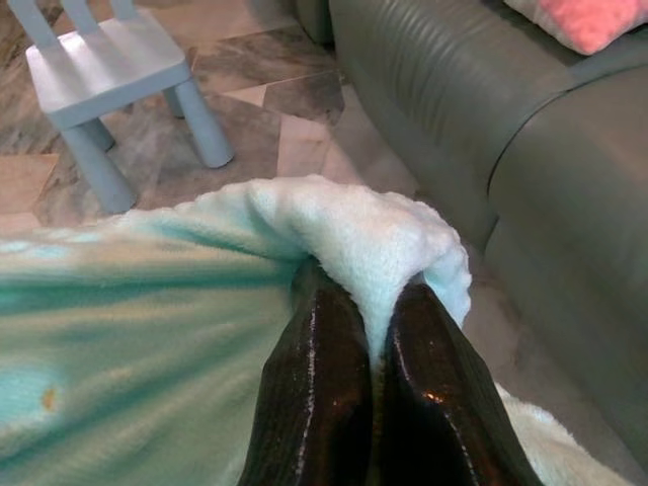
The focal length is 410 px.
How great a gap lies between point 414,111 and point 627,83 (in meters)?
0.289

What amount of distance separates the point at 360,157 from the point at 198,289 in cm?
97.9

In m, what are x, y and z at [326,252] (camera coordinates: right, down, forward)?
(0.000, 0.002, 0.080)

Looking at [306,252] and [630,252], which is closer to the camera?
[306,252]

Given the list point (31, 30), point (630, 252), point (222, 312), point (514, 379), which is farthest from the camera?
point (31, 30)

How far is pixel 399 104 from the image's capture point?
0.714 metres

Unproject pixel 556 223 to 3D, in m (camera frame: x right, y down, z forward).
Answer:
(0.261, -0.019, 0.461)

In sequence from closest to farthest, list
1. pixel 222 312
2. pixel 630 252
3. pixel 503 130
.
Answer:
pixel 222 312
pixel 630 252
pixel 503 130

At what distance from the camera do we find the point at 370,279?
0.071m

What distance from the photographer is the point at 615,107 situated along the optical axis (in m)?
0.425

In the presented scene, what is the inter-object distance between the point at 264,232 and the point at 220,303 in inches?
0.87

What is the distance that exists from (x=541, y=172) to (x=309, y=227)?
456 mm

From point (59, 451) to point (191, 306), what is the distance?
40mm

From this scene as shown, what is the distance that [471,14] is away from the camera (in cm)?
55.3

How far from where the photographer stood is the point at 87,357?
0.097 meters

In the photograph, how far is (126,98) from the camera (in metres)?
0.850

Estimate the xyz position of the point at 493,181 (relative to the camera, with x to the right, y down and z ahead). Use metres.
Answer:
(0.222, -0.077, 0.540)

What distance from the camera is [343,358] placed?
62 millimetres

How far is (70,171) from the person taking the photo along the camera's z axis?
1.127 meters

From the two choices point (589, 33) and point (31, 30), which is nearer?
point (589, 33)

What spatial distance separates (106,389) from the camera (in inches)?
3.64

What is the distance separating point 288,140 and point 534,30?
712 millimetres

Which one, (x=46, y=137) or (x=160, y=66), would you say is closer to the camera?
(x=160, y=66)
